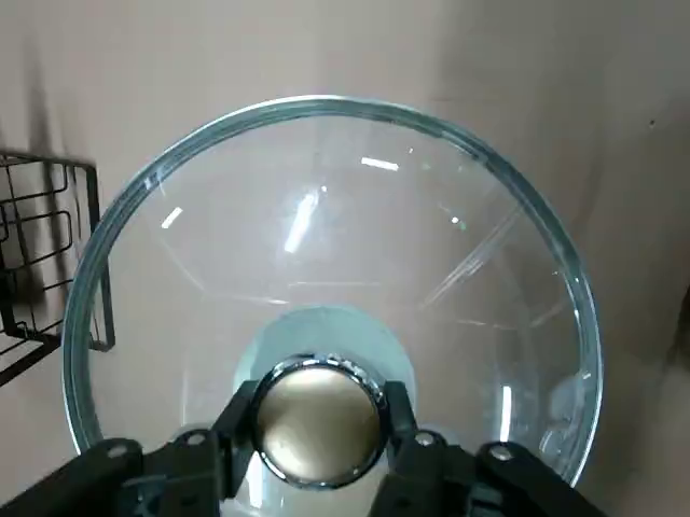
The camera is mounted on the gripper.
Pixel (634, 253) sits 40.4 centimeters from the camera.
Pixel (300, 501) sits 24.7 centimeters from the camera.
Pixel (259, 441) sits 13.1 centimeters from the camera.
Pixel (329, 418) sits 13.1 centimeters from the camera.
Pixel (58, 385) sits 54.8 centimeters from the camera.
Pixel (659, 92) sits 35.6 centimeters from the camera.
